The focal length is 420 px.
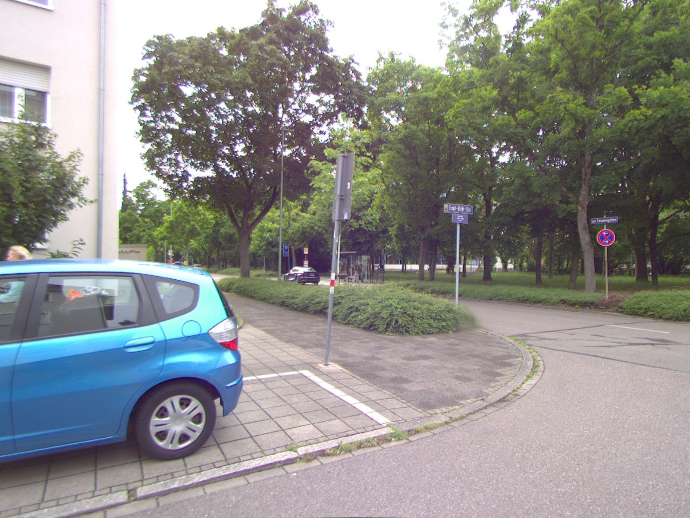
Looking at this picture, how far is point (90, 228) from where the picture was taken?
10.9 m

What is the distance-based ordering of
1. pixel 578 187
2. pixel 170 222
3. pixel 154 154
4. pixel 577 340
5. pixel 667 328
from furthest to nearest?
pixel 170 222 → pixel 154 154 → pixel 578 187 → pixel 667 328 → pixel 577 340

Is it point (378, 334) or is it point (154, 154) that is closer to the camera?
point (378, 334)

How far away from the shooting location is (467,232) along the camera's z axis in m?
30.4

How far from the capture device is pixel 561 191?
21.2 metres

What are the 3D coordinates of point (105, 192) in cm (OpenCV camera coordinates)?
(-607, -162, 1100)

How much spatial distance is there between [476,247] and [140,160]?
25068mm

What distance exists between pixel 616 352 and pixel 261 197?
21.1 meters

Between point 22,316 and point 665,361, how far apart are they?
27.7ft

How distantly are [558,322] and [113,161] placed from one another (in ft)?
40.4

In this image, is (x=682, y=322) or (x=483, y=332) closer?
(x=483, y=332)

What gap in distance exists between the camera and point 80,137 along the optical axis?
10.8m

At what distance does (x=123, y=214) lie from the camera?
7356cm

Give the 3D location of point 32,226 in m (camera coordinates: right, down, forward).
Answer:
(-5.60, -0.56, 7.82)

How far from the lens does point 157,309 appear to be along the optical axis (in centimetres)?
341

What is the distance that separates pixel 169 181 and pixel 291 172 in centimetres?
734

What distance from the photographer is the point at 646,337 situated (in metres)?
9.08

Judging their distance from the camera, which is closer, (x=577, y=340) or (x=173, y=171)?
(x=577, y=340)

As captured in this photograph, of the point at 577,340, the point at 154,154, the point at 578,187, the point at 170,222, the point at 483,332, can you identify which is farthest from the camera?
the point at 170,222

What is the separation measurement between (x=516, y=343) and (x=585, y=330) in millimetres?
3167

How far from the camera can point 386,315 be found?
9.52m

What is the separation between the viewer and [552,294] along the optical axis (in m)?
17.1

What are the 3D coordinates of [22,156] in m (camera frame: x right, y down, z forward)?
(-5.65, -1.71, 7.66)
